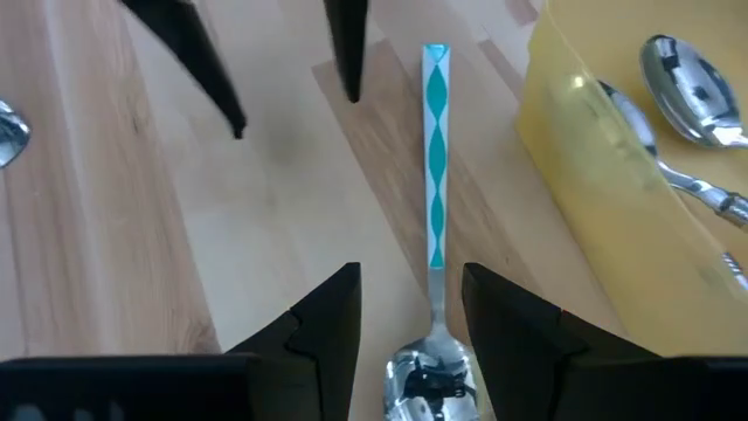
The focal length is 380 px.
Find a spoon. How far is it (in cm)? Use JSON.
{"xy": [690, 88], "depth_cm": 17.2}
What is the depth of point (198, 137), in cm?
19.4
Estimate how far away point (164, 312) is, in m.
0.163
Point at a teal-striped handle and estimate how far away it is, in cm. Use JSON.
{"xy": [435, 50], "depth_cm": 19.5}
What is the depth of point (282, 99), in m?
0.201
